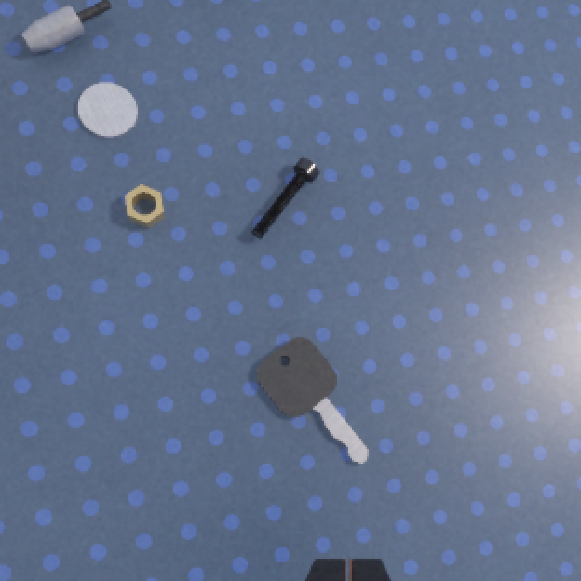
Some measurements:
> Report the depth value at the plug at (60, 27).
The plug at (60, 27) sits about 26.6 centimetres away.
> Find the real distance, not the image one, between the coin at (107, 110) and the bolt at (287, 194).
Roughly 7.5 centimetres.
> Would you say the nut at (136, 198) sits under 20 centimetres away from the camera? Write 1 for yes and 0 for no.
0
